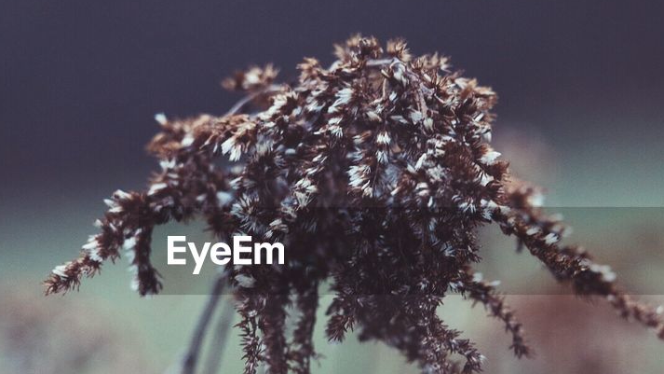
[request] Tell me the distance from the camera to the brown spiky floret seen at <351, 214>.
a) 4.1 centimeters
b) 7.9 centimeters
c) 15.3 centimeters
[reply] c) 15.3 centimeters
